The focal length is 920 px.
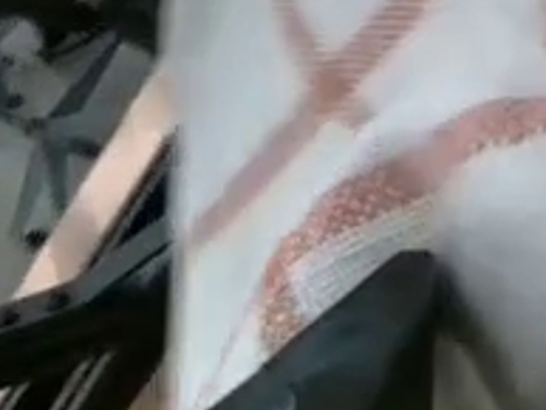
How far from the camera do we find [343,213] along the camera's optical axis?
0.11 meters

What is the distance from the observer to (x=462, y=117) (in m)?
0.10

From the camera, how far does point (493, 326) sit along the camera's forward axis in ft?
0.31

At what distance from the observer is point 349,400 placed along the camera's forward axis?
0.07 m

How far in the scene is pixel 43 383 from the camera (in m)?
0.44

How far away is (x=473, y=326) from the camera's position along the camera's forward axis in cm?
9.8

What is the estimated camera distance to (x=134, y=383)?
40.9 cm

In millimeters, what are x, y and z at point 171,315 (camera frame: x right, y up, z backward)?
(-39, -44, -398)

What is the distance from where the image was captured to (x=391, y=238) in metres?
0.11

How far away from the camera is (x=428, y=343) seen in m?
0.09
